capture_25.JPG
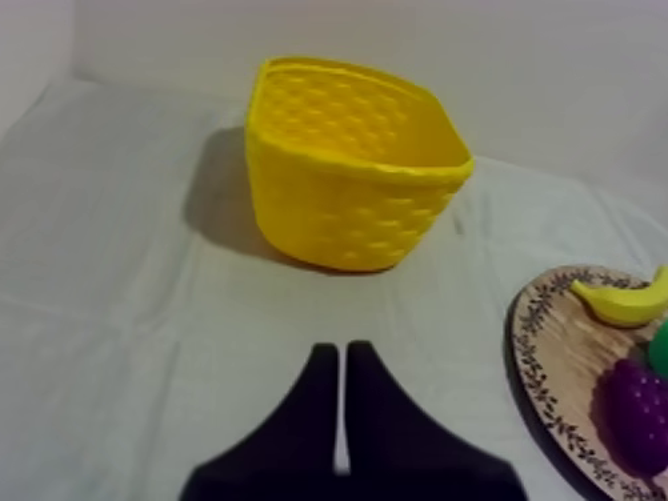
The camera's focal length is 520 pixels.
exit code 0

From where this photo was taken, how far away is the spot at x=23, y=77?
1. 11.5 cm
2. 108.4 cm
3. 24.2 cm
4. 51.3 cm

4. 51.3 cm

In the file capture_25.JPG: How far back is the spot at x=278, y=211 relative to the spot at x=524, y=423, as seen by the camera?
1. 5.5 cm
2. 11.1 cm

1. 5.5 cm

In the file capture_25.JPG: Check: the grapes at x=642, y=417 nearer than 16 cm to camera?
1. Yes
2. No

2. No

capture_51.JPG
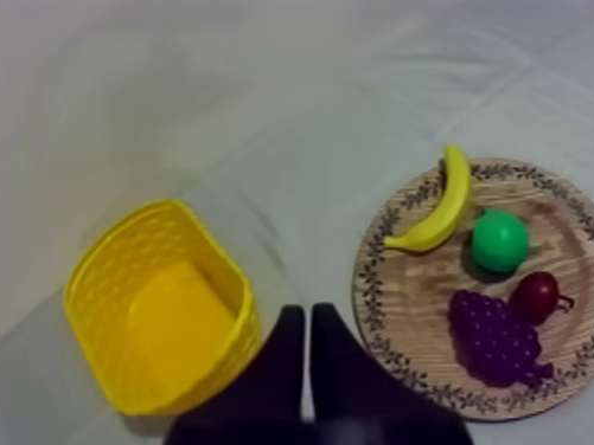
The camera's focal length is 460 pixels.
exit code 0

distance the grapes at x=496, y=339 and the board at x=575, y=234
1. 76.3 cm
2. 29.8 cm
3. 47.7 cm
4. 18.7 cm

4. 18.7 cm

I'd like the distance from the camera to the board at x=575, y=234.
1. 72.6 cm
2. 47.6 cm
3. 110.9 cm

2. 47.6 cm

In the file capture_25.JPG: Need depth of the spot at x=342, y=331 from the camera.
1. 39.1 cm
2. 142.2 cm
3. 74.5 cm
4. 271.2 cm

1. 39.1 cm

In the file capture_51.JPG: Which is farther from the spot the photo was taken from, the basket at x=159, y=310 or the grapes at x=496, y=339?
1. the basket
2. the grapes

1. the basket

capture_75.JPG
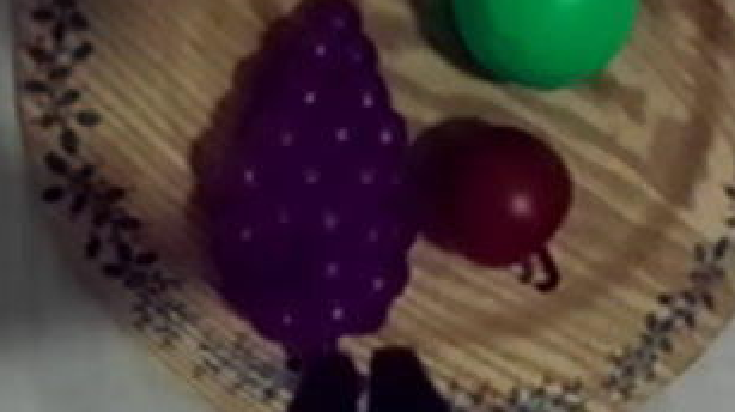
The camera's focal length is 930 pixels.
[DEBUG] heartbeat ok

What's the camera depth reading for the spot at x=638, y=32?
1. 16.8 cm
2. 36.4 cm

2. 36.4 cm

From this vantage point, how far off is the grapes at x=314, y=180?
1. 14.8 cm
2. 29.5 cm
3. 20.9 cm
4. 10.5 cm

2. 29.5 cm

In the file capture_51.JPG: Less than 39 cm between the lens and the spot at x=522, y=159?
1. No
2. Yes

1. No

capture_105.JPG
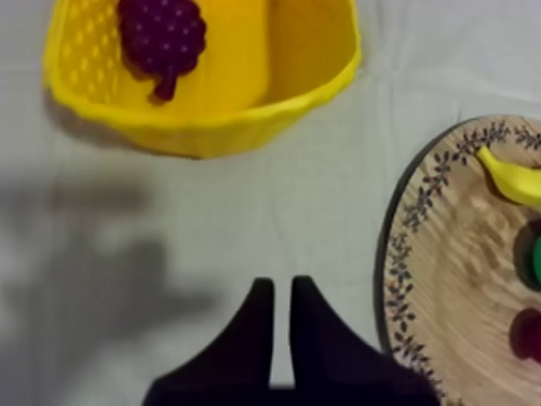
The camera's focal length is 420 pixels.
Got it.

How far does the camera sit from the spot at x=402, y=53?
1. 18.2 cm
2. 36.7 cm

2. 36.7 cm

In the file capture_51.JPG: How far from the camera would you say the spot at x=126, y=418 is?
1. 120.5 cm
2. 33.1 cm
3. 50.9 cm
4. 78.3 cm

3. 50.9 cm

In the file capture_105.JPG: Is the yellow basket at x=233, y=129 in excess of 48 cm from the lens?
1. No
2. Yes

1. No

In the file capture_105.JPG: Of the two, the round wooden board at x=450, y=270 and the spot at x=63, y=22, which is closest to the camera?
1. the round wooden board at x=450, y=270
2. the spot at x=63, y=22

2. the spot at x=63, y=22

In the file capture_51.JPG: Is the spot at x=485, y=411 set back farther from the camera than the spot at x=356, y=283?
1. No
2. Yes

1. No

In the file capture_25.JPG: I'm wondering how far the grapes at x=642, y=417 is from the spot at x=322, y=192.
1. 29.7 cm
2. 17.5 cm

1. 29.7 cm

